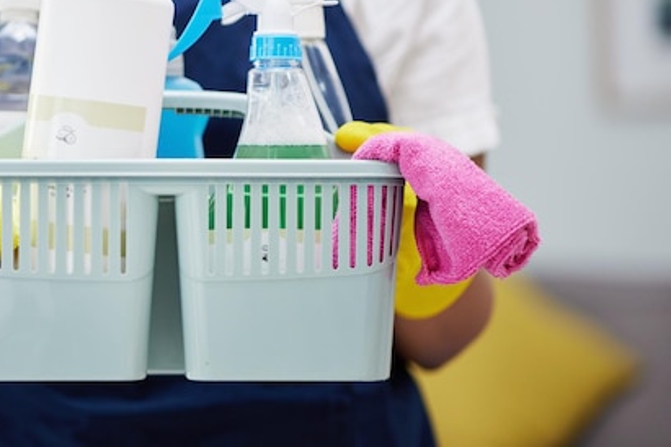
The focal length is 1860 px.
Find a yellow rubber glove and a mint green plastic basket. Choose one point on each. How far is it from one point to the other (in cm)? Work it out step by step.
Yellow rubber glove: pixel (407, 247), depth ≈ 126.5 cm
Mint green plastic basket: pixel (165, 265), depth ≈ 123.6 cm
Offset across the image ≈ 16.5 cm
Depth offset = 126.5 - 123.6 = 2.9 cm
Distance = √(offset across the image² + depth offset²) = √(16.5² + 2.9²) = 16.8 cm
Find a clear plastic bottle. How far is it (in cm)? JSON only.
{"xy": [278, 121], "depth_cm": 122.7}
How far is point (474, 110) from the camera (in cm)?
157.6
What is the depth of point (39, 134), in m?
1.189
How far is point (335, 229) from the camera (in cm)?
118.0
